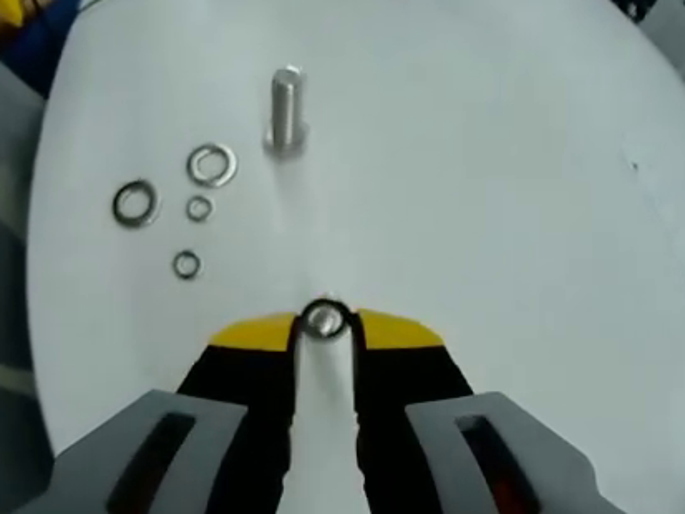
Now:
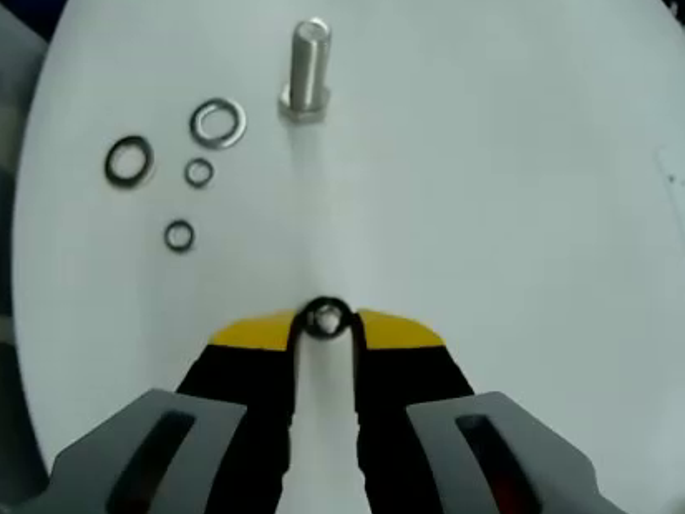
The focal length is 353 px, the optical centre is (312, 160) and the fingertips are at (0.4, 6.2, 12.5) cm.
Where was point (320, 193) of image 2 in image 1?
[308, 216]
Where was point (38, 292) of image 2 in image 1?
[56, 326]
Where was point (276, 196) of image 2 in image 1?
[269, 222]
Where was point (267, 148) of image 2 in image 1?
[257, 183]
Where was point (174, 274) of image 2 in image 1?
[182, 298]
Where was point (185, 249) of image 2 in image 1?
[192, 276]
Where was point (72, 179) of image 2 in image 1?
[81, 222]
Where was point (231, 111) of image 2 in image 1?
[222, 154]
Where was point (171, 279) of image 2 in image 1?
[179, 303]
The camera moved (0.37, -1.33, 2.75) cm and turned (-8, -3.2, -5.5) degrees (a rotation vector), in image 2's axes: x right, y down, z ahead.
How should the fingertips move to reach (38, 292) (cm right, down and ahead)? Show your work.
In image 1: (56, 326)
Lens distortion: too large to triangulate
Depth ≈ 15.5 cm
Right of the camera ≈ -16.6 cm
Down from the camera ≈ 8.0 cm
Offset = (right, down, depth) - fingertips = (-16.6, 8.0, 15.5) - (0.4, 6.2, 12.5) = (-17.0, 1.8, 3.0) cm
Between the fingers? no
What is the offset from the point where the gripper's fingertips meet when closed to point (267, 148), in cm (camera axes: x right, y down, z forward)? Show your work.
In image 1: (257, 183)
Lens distortion: too large to triangulate
Depth ≈ 20.9 cm
Right of the camera = (x - centre x) × depth / focal length = (267 - 312) × 20.9 / 353 = -2.7 cm
Down from the camera = (y - centre y) × depth / focal length = (148 - 160) × 20.9 / 353 = -0.7 cm
Offset = (right, down, depth) - fingertips = (-2.7, -0.7, 20.9) - (0.4, 6.2, 12.5) = (-3.1, -6.9, 8.4) cm
Between the fingers? no
